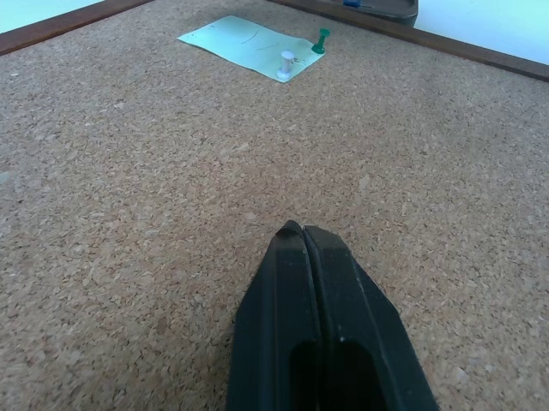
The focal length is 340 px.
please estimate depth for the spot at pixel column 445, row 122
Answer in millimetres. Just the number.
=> 157
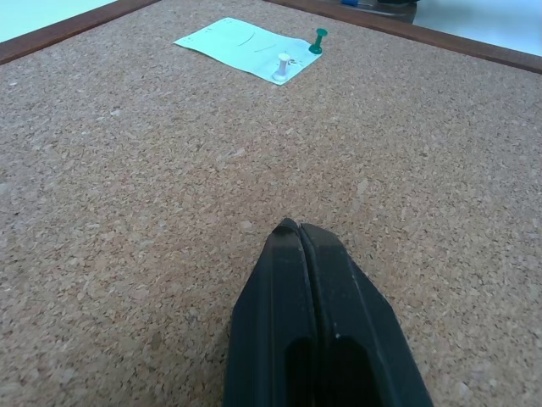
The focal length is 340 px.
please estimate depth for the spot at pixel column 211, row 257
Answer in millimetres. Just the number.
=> 101
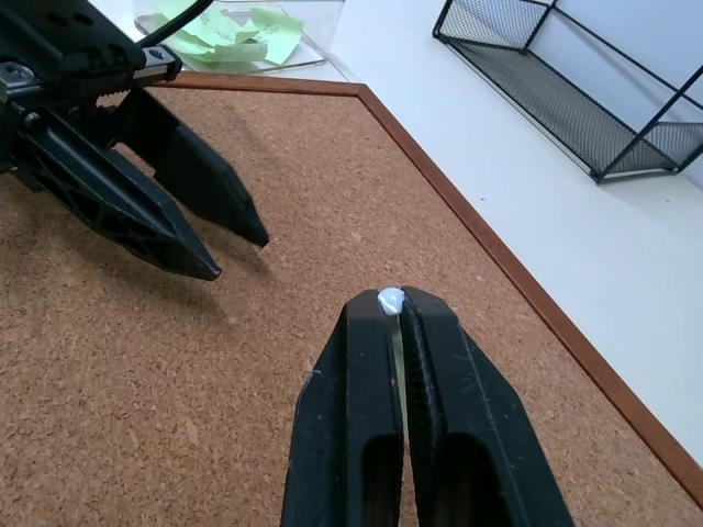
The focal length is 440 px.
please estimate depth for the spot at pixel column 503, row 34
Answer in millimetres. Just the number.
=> 625
